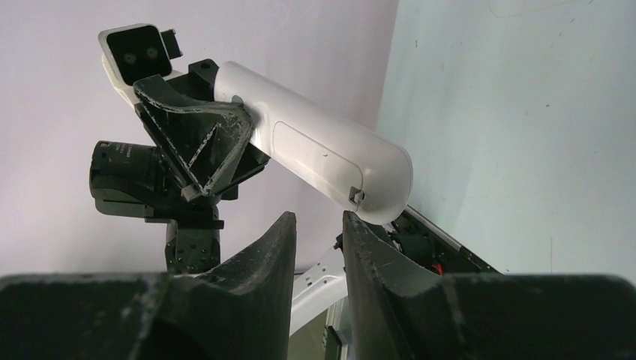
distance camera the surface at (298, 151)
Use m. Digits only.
0.167
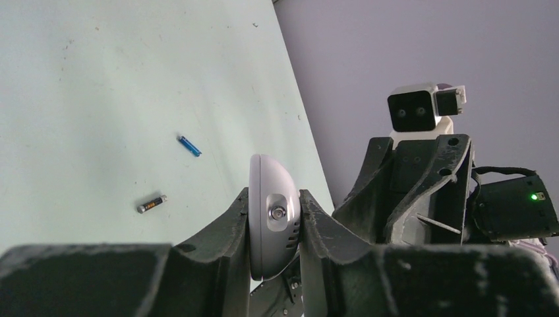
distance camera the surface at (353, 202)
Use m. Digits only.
0.207
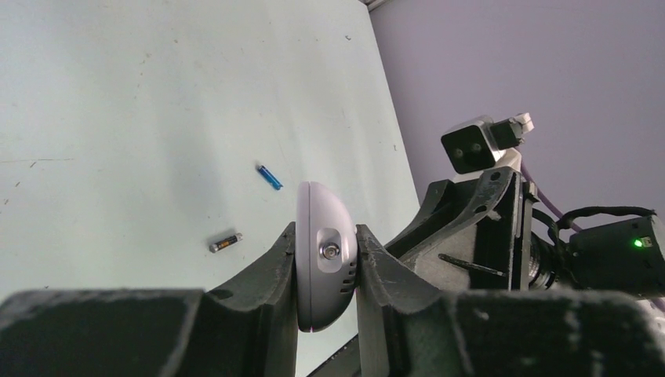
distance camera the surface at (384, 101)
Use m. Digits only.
0.838
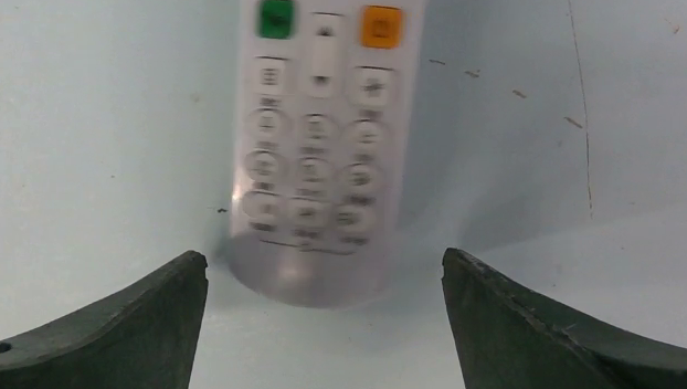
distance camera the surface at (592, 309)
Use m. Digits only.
0.162
